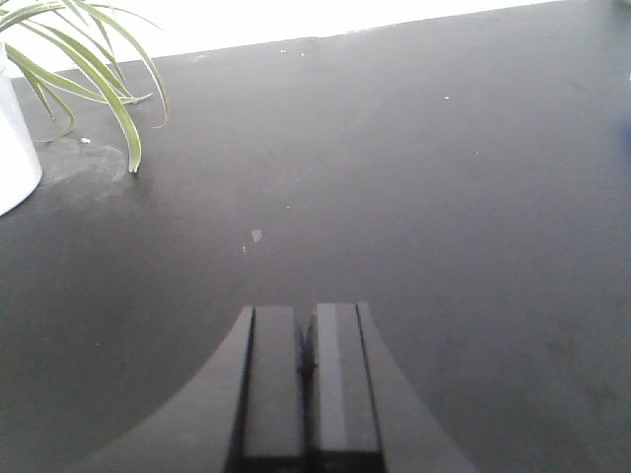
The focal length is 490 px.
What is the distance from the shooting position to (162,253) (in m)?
0.361

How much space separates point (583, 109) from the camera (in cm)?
44.9

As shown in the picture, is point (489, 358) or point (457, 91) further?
point (457, 91)

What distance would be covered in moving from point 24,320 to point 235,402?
0.297 meters

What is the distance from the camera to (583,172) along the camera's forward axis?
0.371m

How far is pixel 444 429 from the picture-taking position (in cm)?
23.6

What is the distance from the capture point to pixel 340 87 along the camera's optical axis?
0.576 metres

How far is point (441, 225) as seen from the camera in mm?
344

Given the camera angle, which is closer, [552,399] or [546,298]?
[552,399]

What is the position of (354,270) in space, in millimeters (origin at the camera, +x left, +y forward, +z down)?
(-32, 318, 36)

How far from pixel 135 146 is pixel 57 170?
82mm

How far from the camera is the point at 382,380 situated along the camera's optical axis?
0.091 meters

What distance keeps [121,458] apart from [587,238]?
1.054 feet

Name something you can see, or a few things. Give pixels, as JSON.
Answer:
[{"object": "white pot", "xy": [15, 148]}]

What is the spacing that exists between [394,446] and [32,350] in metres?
0.293

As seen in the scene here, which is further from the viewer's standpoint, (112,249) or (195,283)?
(112,249)

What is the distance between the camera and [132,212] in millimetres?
413

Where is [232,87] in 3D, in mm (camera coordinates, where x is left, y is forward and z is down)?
(94, 623, -165)
